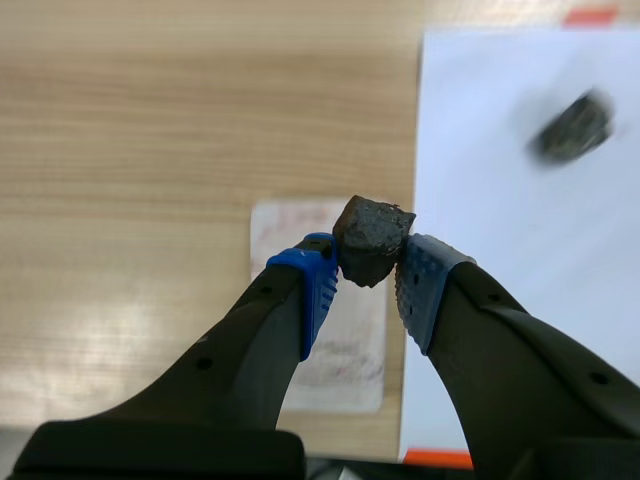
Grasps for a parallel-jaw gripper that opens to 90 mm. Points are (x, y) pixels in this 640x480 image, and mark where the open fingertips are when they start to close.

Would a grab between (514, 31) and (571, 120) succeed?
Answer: No

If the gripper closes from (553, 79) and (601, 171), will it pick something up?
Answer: Yes

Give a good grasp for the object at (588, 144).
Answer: [[553, 79], [576, 184]]

